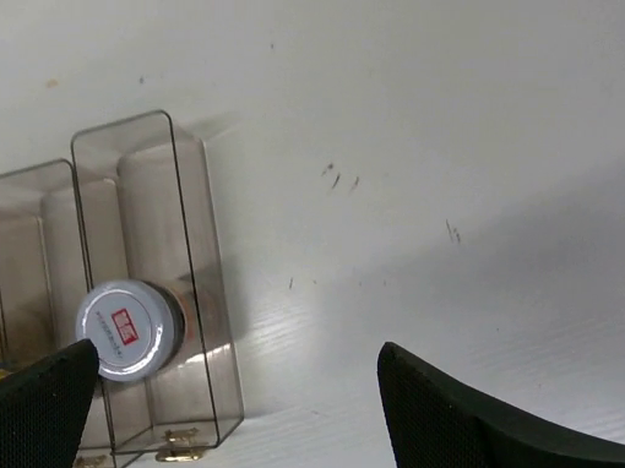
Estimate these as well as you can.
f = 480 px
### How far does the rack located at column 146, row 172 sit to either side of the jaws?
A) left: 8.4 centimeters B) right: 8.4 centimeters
A

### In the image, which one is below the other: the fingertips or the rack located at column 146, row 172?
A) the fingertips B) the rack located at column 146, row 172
A

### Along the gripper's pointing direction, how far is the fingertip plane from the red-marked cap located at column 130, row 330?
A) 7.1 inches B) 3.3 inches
B

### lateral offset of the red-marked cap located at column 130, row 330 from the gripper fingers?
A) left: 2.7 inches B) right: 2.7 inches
A

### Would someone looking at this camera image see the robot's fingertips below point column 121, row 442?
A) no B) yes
A

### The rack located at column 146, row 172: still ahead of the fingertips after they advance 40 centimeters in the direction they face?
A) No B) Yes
A

